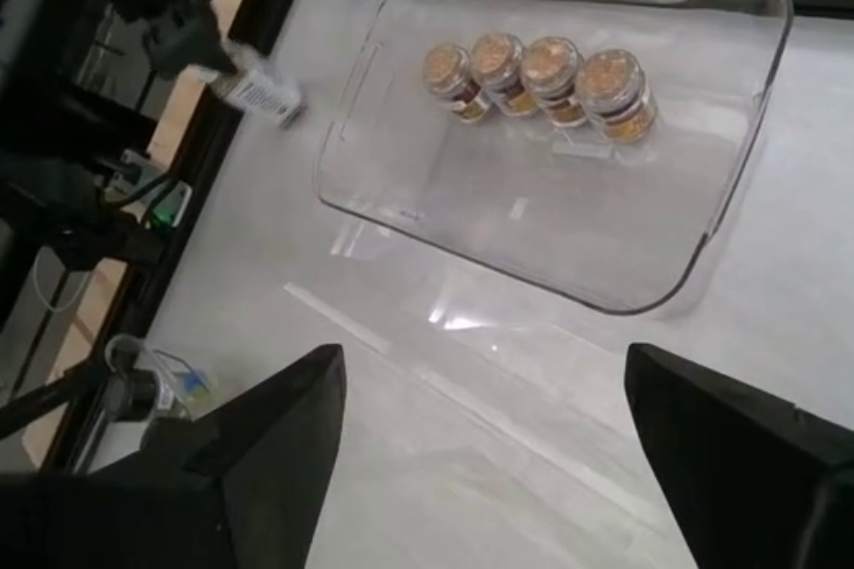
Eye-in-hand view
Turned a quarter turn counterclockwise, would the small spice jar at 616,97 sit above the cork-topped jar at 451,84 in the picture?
Yes

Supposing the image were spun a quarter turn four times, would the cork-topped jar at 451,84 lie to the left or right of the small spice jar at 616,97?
Left

